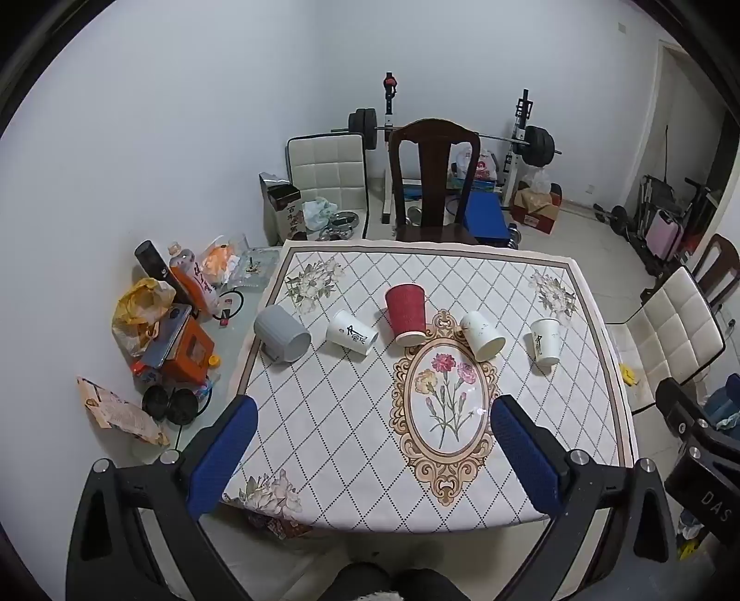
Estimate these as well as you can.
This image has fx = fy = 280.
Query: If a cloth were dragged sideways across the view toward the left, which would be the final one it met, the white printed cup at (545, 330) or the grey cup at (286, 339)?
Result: The grey cup
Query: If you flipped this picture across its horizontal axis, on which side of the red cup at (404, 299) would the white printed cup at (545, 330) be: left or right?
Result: Right
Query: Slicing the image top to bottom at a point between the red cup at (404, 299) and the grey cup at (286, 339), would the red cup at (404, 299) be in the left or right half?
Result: Right
